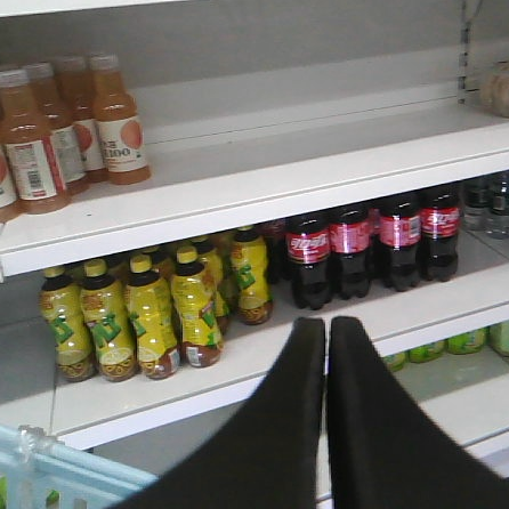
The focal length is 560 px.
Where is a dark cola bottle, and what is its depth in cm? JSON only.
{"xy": [307, 229], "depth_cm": 99.5}
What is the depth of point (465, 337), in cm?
126.3
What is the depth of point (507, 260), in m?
1.183
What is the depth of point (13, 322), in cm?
108.5
